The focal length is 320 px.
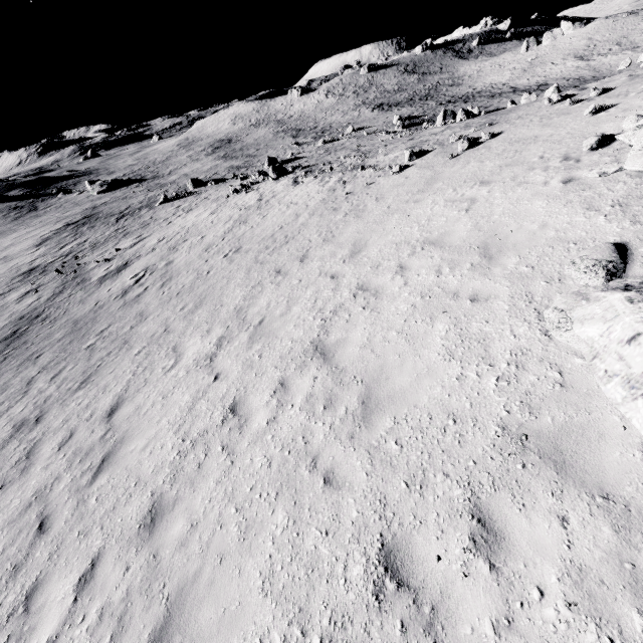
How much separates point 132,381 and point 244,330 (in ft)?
11.6

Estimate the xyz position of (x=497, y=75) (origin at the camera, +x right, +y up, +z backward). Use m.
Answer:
(35.51, 49.47, -64.75)

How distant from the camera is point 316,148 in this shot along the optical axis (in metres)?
46.0

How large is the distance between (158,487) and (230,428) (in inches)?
62.5

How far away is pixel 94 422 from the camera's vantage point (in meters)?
8.18

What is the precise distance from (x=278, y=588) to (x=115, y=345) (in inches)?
404

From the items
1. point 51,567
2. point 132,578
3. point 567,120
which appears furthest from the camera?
point 567,120

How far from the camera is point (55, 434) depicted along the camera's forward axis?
328 inches

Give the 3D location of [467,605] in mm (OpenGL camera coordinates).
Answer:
(1441, -2798, -3170)

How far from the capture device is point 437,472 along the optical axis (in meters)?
4.19

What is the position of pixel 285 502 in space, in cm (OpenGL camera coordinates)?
(-52, -266, -472)

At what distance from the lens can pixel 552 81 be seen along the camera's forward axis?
47844 millimetres

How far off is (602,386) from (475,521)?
231 centimetres

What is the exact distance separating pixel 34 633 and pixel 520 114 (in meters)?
20.8

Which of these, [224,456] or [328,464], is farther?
[224,456]

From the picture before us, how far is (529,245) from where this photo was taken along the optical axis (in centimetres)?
650

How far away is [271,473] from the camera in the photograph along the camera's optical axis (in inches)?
204

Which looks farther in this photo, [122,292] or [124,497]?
[122,292]

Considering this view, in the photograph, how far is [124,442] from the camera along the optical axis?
23.8 feet

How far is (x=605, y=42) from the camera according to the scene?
5384cm

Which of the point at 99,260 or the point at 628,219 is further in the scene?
the point at 99,260

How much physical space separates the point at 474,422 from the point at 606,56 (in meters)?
75.2

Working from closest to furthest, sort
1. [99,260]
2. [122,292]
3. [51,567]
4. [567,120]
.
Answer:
[51,567] → [567,120] → [122,292] → [99,260]
